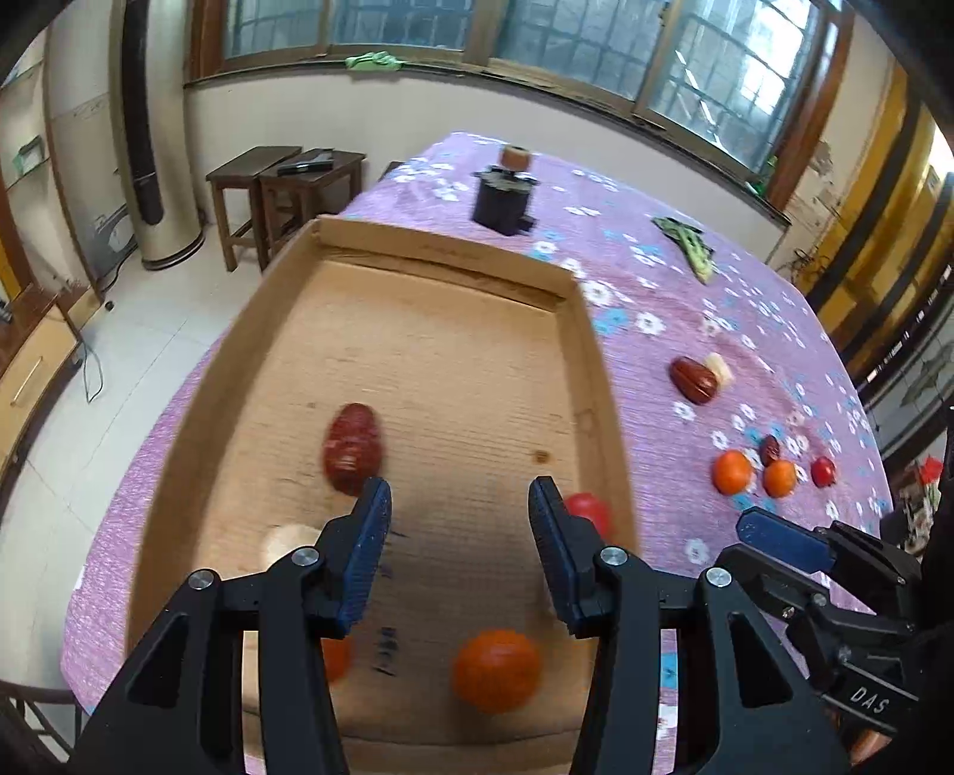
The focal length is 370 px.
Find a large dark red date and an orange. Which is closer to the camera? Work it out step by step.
Large dark red date: pixel (353, 448), depth ≈ 15.2 cm
Orange: pixel (496, 671), depth ≈ 10.5 cm
Depths: 10.5 < 15.2
Closer to the camera: orange
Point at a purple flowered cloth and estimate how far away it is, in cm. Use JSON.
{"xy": [656, 251], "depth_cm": 43.3}
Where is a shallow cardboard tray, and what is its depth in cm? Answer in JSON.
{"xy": [585, 336], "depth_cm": 23.7}
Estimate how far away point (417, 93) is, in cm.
99.6
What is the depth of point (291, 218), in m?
1.369
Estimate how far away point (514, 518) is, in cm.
17.5
